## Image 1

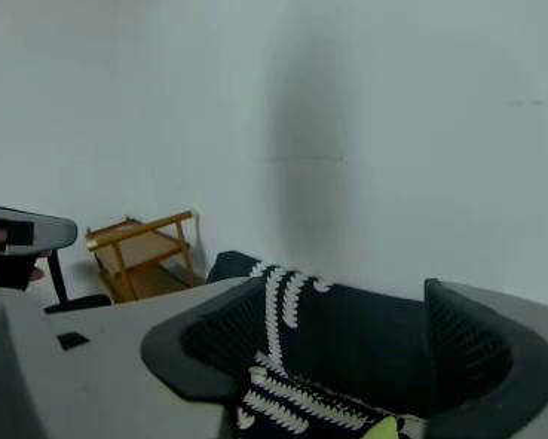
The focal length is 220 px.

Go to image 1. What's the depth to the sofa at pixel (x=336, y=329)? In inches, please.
roughly 18.8 inches
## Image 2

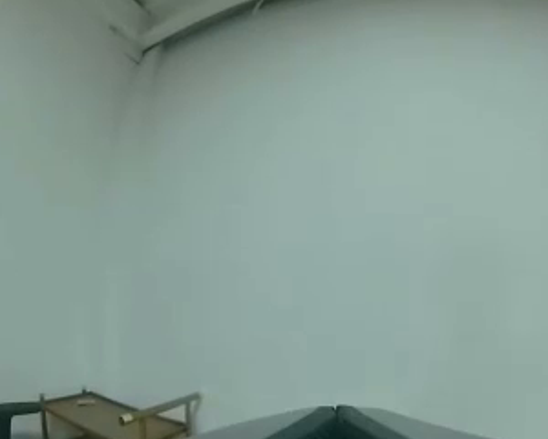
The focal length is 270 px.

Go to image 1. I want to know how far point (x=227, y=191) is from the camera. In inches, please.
roughly 27.3 inches
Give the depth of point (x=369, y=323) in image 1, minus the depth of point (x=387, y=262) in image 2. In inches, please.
-15.1 inches
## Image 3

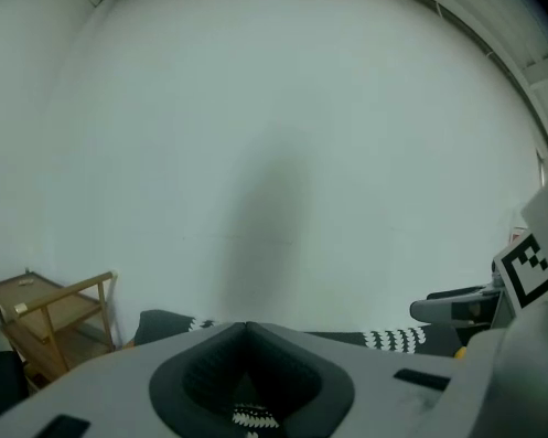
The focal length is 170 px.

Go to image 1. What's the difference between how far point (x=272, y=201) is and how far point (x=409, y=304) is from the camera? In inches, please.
roughly 7.1 inches
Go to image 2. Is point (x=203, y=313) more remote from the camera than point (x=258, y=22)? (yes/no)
no
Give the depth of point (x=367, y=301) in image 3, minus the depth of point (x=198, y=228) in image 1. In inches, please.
-16.9 inches
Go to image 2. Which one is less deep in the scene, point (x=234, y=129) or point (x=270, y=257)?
point (x=270, y=257)
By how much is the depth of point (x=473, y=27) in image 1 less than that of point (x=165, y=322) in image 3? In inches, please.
10.1 inches
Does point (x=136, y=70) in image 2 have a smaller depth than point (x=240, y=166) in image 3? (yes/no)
no
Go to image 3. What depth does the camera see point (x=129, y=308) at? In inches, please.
roughly 17.6 inches
